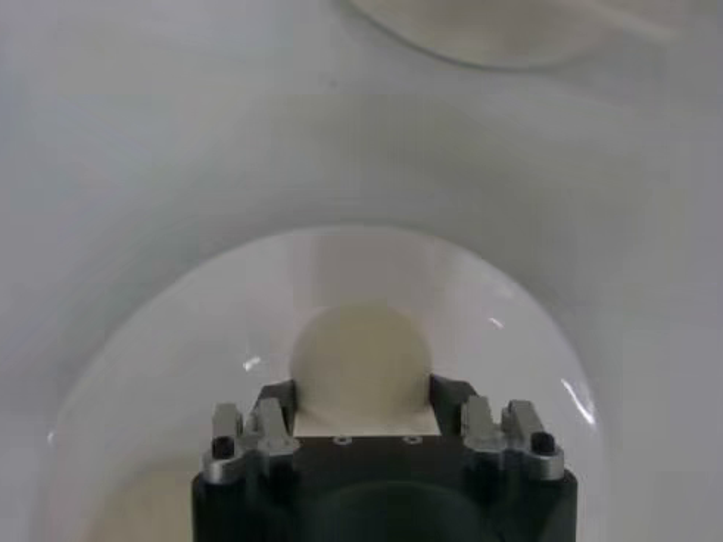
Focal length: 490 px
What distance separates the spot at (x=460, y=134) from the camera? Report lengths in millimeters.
~296 millimeters

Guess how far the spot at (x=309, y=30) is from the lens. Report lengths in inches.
~10.8 inches

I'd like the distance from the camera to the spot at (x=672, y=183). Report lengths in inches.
~13.2 inches

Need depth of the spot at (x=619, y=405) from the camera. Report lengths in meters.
~0.323 meters

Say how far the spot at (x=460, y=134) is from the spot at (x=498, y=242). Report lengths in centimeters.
~6.9 centimeters

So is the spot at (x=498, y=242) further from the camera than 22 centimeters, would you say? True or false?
true

